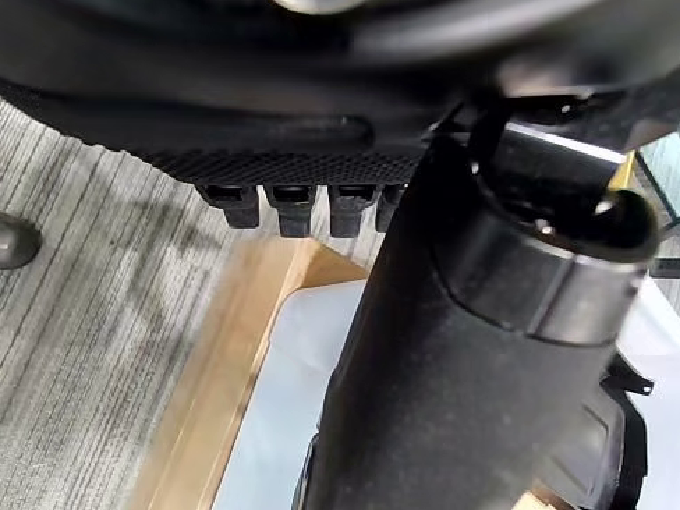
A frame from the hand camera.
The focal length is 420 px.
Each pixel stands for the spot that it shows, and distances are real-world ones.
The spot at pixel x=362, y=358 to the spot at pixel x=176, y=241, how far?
54.0 centimetres

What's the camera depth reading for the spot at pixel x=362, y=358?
7.8 centimetres

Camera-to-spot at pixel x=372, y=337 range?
7.6 centimetres

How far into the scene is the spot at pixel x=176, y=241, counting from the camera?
56.7 centimetres

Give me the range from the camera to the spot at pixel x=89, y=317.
51.3 centimetres

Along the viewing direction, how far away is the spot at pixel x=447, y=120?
6.1 centimetres

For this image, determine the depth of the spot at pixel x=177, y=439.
50.6 centimetres

